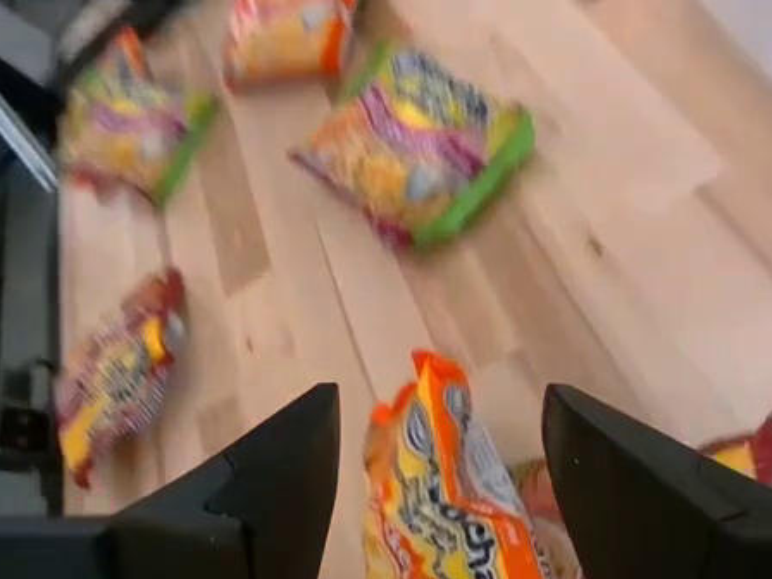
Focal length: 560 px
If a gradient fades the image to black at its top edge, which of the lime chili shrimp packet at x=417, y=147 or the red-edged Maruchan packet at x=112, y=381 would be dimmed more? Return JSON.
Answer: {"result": "the lime chili shrimp packet"}
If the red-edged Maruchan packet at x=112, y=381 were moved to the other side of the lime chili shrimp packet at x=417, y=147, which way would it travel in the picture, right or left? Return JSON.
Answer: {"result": "right"}
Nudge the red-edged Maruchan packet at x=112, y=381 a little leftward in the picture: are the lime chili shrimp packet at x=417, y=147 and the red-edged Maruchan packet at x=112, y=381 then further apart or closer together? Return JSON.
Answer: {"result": "further apart"}
